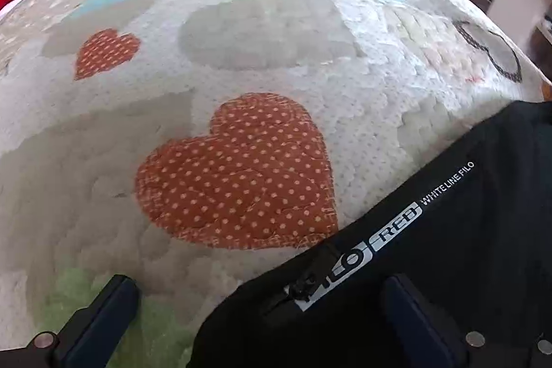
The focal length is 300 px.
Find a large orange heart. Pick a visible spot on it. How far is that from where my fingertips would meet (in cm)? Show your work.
Where the fingertips would meet: at (259, 268), depth ≈ 13.1 cm
Large orange heart: at (241, 183), depth ≈ 13.0 cm
Forward = object depth - fingertip depth = 13.0 - 13.1 = -0.1 cm
Right of the fingertips ≈ -0.8 cm
Down from the fingertips ≈ -3.8 cm
Straight-line distance = √(forward² + right² + down²) = √((-0.1)² + (-0.8)² + (-3.8)²) = 3.9 cm
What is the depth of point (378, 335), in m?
0.10
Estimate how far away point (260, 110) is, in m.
0.15
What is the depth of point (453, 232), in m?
0.12
